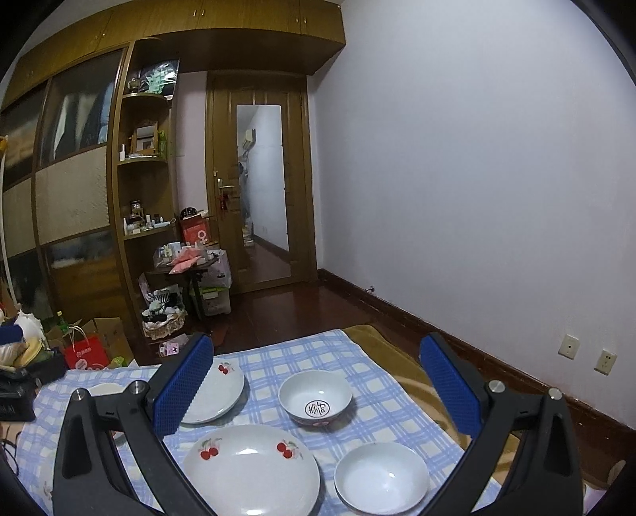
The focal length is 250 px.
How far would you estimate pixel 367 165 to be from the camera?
4.927ft

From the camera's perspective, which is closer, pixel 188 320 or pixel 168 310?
pixel 168 310

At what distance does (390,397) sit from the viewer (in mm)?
386

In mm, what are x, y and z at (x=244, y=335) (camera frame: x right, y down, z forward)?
(-456, 451, 1438)

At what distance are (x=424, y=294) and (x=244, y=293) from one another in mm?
1511

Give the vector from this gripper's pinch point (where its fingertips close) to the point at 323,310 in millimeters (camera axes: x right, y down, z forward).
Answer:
(41, 310, 1633)

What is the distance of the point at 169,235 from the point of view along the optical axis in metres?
1.396

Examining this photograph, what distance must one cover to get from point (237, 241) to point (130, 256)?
95.0 centimetres

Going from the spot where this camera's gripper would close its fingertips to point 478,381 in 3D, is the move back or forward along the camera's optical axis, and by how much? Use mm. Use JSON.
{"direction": "back", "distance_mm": 65}

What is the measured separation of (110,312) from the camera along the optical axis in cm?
111.3

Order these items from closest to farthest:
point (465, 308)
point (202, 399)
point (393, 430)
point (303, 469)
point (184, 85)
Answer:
1. point (303, 469)
2. point (393, 430)
3. point (202, 399)
4. point (465, 308)
5. point (184, 85)

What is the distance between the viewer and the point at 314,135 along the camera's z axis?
205.2cm

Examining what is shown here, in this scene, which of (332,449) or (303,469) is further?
(332,449)

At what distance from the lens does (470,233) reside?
93.2 centimetres

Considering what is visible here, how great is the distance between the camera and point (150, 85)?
3.477ft

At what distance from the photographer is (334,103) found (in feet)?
5.487

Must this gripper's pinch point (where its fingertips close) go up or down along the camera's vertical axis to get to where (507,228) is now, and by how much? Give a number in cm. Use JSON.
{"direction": "up", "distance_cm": 17.8}

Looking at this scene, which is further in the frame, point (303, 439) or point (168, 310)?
point (168, 310)

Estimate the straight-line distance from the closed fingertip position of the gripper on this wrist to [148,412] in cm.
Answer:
9.4

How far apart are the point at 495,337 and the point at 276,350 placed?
0.952m

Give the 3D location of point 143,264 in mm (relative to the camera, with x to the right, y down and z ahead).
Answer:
(-1146, 8, 1322)

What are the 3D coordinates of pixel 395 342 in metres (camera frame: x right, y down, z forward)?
(0.446, 0.453, 1.302)

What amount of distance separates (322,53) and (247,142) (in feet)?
3.381

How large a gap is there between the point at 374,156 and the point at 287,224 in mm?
1019

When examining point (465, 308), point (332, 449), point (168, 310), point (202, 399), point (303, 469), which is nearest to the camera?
point (303, 469)

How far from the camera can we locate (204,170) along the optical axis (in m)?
1.723

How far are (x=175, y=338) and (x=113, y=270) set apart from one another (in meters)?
0.592
